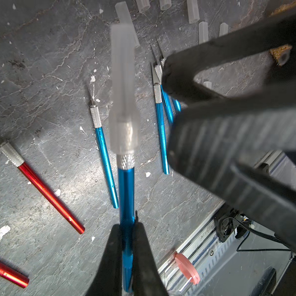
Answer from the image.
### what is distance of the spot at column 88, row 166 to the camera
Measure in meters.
~0.171 metres

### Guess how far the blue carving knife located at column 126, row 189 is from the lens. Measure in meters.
~0.072 metres

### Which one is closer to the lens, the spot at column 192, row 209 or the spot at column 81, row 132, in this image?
the spot at column 81, row 132

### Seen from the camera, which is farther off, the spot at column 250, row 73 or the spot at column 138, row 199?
the spot at column 250, row 73

